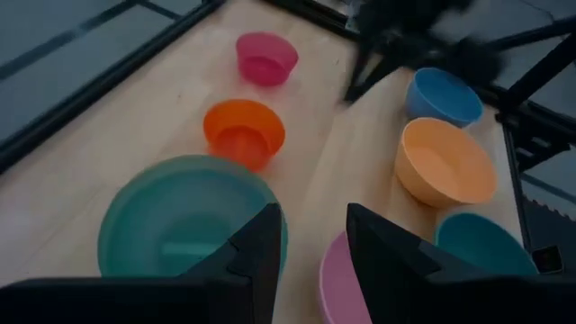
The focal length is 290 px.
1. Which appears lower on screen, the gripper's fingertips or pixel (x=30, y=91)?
the gripper's fingertips
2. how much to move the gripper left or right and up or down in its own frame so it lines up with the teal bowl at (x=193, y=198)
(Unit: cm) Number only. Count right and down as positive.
[-12.1, 9.3]
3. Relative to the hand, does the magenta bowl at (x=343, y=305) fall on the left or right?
right
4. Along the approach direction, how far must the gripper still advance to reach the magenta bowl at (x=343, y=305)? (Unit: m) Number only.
0.179
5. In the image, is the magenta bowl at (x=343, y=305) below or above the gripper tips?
below
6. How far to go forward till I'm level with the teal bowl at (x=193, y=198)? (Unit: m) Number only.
0.199
